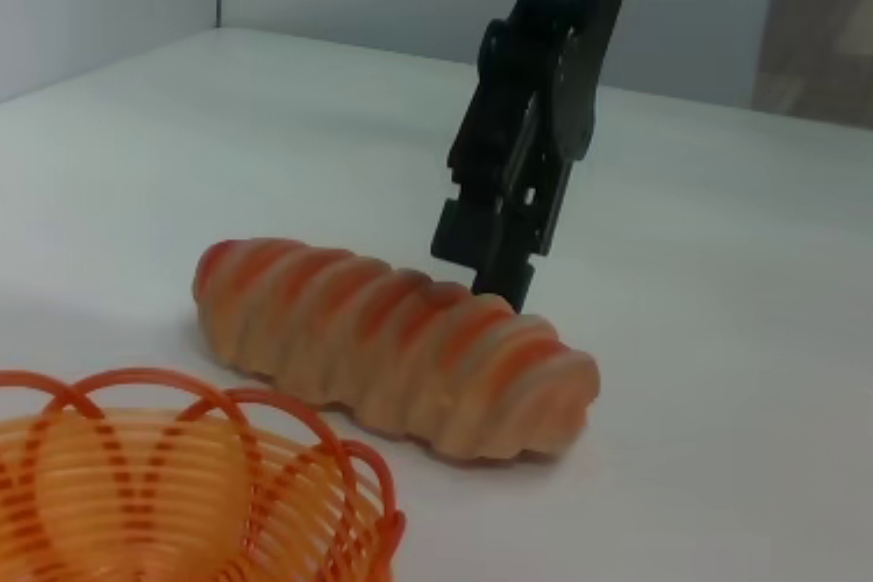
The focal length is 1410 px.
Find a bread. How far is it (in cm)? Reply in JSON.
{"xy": [434, 364], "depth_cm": 39.8}
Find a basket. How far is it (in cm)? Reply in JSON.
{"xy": [68, 527], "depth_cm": 33.4}
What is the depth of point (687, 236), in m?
0.595
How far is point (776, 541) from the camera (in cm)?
38.0
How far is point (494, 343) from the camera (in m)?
0.396
